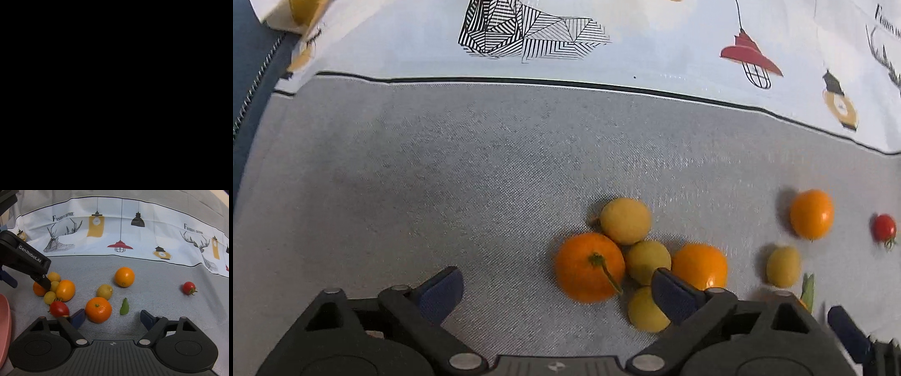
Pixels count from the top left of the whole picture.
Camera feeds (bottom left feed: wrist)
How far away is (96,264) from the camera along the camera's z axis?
0.26 metres

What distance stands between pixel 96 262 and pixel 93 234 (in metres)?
0.18

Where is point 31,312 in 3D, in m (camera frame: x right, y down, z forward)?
(-0.158, 0.051, 0.155)

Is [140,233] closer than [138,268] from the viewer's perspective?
No

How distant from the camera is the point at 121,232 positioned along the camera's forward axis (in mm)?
374

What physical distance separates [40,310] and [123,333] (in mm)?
152

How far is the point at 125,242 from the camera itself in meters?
0.35

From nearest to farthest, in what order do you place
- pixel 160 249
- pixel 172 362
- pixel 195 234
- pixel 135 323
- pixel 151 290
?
1. pixel 172 362
2. pixel 135 323
3. pixel 151 290
4. pixel 160 249
5. pixel 195 234

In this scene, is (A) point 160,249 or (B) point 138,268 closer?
(B) point 138,268

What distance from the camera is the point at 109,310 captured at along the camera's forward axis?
152mm

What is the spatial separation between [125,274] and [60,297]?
121 mm

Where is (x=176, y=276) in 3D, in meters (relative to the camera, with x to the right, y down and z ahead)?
(0.158, -0.023, 0.237)

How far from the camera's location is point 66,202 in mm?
307

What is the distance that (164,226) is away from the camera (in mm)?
365

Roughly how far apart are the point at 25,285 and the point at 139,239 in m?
0.40

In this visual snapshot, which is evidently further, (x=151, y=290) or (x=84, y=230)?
(x=84, y=230)

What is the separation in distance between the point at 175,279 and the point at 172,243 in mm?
216

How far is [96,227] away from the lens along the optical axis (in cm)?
37.4

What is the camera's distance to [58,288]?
17.2 centimetres

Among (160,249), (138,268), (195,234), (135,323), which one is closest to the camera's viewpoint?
(135,323)

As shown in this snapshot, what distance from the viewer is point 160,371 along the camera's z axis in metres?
0.03

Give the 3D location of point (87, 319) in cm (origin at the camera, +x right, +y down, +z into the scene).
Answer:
(-4.1, 5.3, 15.7)

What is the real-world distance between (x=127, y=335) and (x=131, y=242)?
31.0 cm
